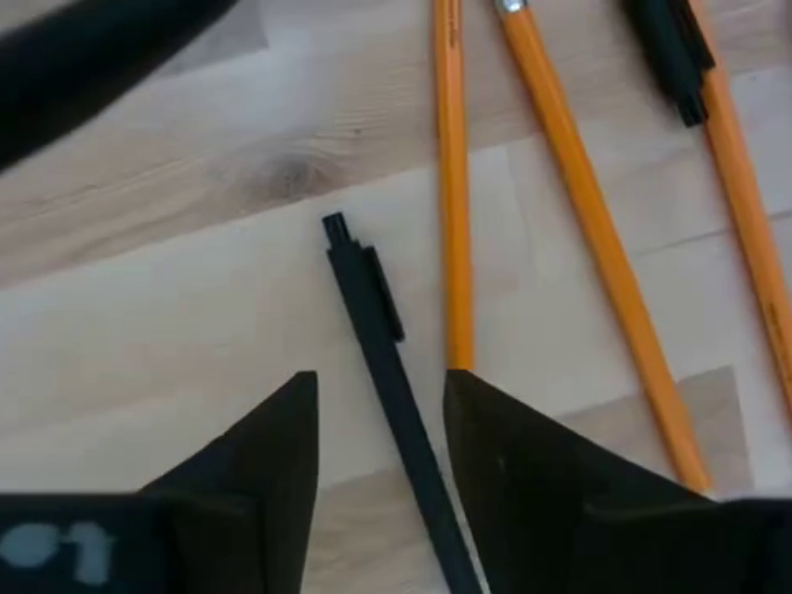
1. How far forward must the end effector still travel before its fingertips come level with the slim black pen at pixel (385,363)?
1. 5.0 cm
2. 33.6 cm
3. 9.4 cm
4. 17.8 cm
1
